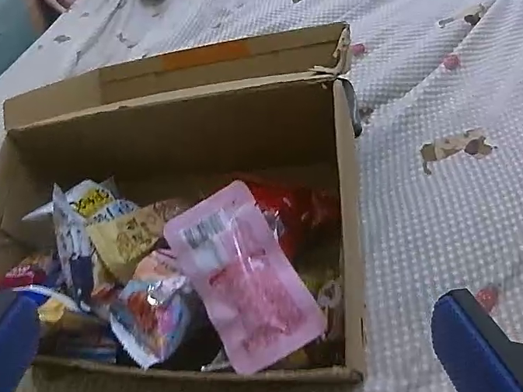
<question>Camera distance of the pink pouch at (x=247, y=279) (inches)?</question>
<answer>10.7</answer>
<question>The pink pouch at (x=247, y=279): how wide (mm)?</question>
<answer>56</answer>
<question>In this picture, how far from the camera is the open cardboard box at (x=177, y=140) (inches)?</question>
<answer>14.6</answer>
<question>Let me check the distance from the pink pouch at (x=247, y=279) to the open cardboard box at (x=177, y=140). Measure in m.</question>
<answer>0.140</answer>
